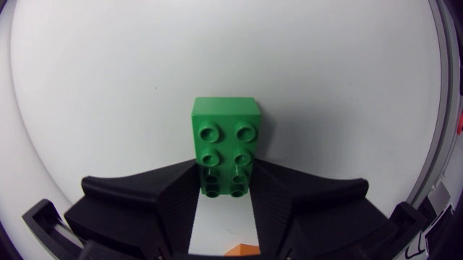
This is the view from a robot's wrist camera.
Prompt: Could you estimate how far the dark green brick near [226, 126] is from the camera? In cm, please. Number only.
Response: 7.7

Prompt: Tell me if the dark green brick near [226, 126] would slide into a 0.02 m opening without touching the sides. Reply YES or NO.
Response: NO

